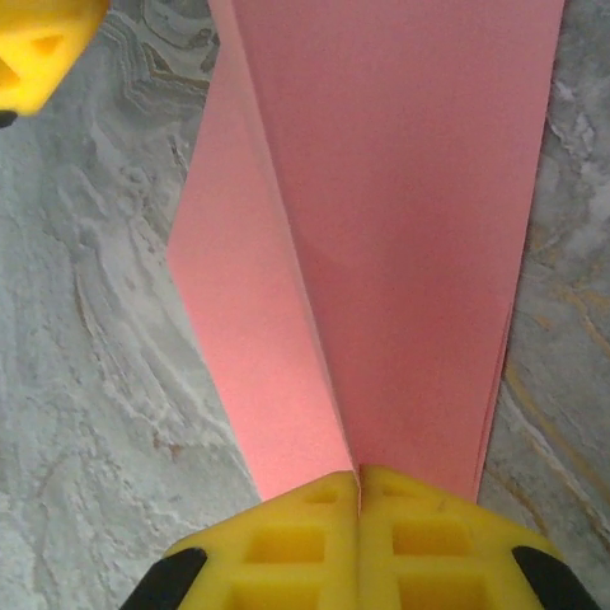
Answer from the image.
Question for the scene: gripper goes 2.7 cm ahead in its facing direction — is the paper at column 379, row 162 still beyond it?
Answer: yes
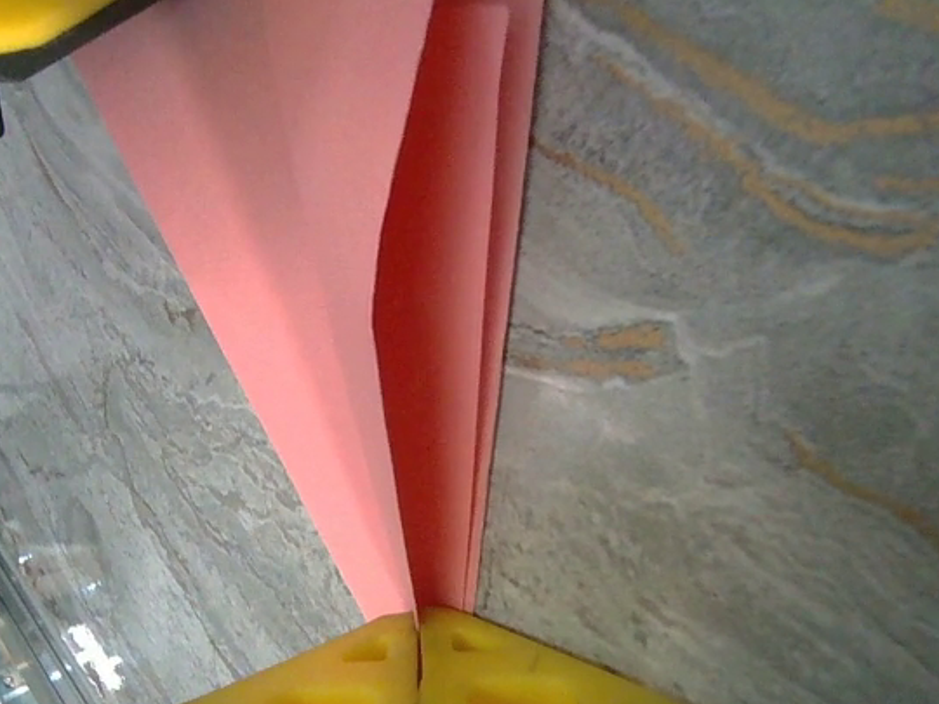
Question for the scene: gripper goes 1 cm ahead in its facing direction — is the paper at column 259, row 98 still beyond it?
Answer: yes
